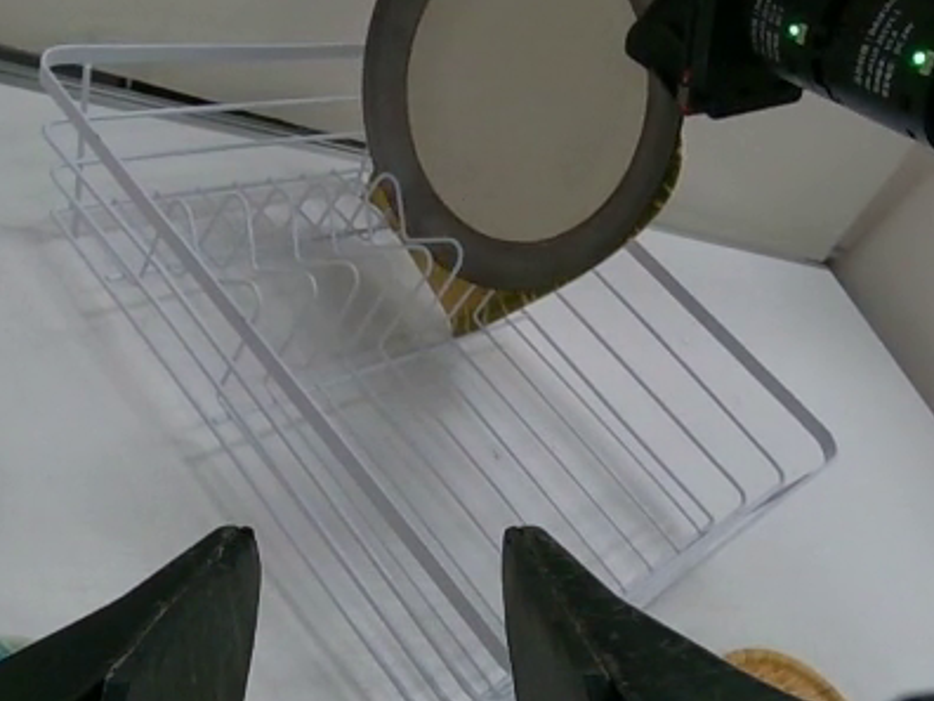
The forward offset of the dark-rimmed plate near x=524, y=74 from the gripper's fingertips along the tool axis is 391 mm.
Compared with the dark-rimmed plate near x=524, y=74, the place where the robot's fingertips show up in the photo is lower.
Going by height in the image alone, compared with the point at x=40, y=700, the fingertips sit higher.
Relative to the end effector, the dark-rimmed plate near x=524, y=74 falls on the right.
